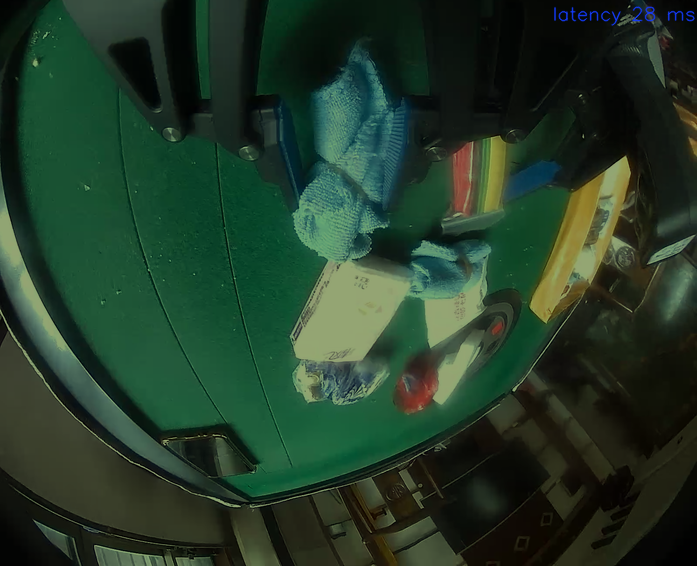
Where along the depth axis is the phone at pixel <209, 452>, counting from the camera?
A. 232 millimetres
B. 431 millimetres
A

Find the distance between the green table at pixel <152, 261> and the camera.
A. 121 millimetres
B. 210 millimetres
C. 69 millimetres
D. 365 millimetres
A

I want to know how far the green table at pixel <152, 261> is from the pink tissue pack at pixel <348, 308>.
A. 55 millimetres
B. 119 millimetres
B

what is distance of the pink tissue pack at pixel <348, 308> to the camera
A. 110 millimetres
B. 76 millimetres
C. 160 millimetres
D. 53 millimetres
C

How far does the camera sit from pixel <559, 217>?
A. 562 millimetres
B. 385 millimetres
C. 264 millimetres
C

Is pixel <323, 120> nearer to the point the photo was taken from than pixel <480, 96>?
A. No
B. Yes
A

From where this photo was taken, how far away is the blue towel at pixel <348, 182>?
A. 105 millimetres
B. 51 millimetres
A

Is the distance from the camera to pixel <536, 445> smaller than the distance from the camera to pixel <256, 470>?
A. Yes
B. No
B

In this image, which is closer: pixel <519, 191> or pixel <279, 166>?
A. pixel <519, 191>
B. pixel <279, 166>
B

